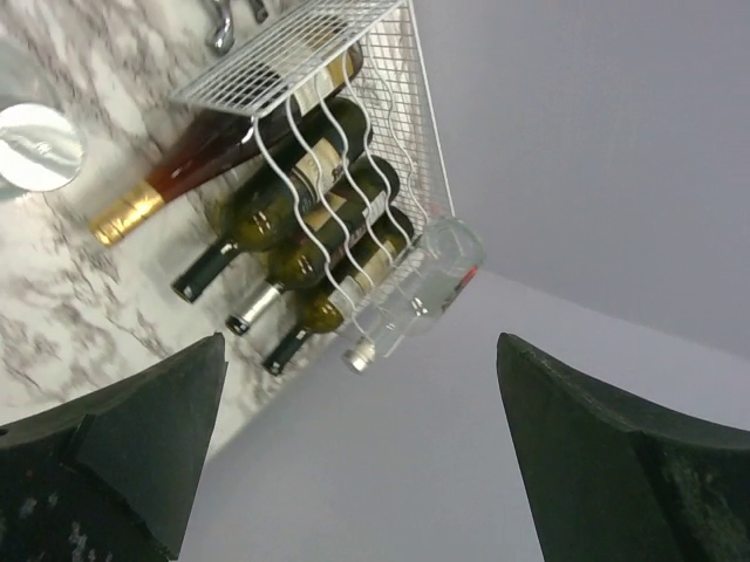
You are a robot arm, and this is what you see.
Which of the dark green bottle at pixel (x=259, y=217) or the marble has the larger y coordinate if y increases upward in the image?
The dark green bottle.
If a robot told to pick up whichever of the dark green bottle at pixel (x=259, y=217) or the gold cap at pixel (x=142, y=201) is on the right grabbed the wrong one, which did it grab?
The gold cap.
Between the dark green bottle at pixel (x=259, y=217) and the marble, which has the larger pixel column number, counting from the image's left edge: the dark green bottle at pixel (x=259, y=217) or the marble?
The dark green bottle.
